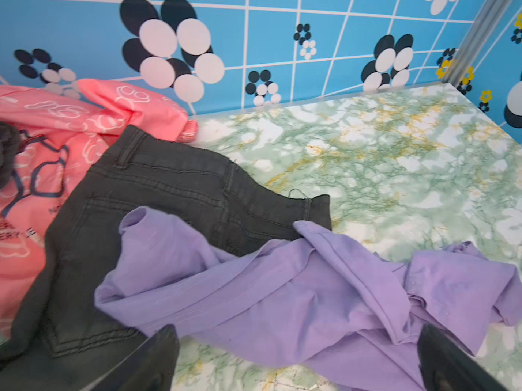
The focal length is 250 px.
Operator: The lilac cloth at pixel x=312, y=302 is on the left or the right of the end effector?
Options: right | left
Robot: right
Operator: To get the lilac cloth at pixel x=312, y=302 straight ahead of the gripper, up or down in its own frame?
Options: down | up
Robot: down
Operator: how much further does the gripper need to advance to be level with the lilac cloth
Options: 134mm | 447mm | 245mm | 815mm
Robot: 134mm
